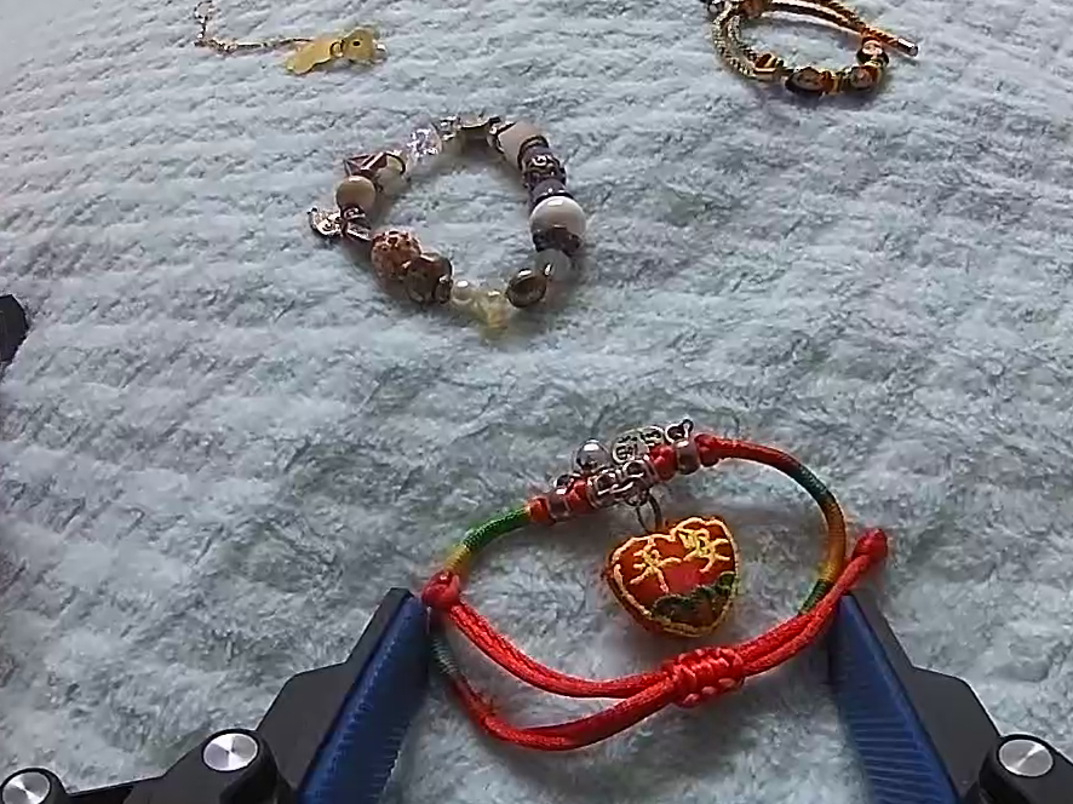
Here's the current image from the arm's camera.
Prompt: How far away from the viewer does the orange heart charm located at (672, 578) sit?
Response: Around 10.9 centimetres

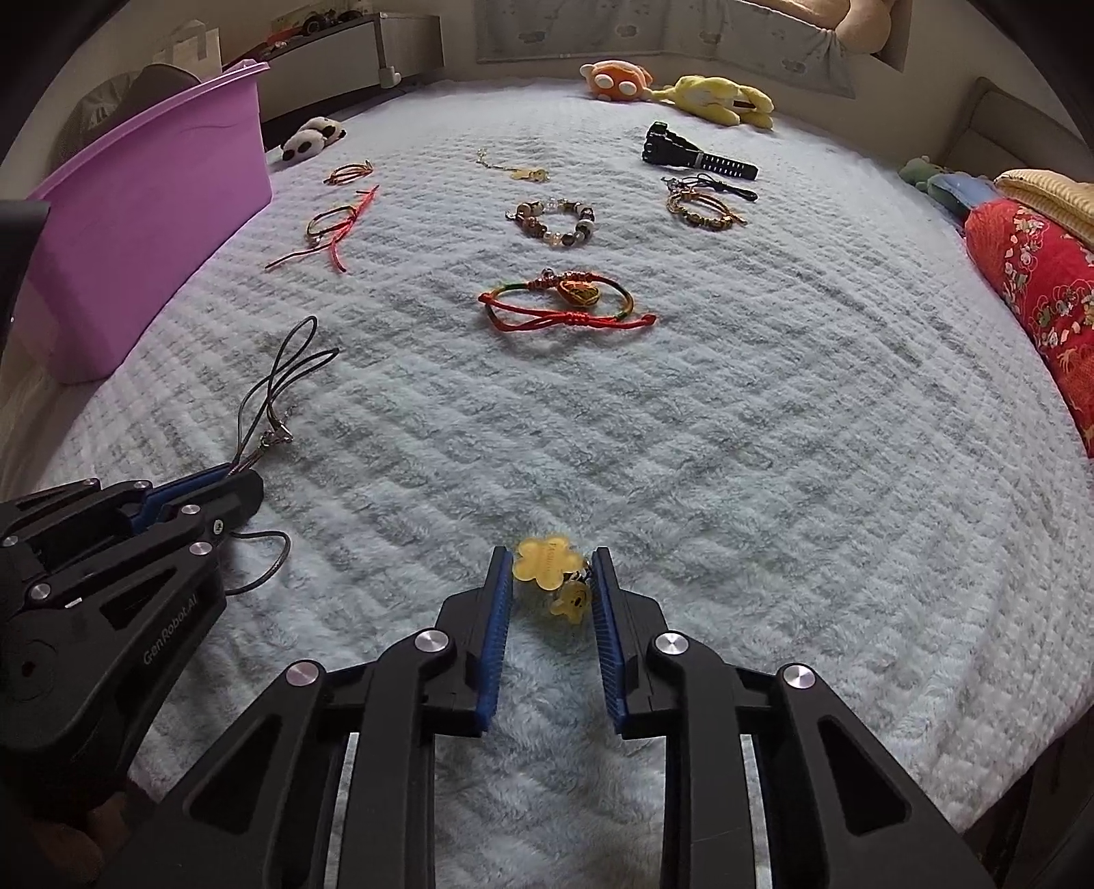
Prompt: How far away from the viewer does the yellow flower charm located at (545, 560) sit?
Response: Around 12.0 centimetres

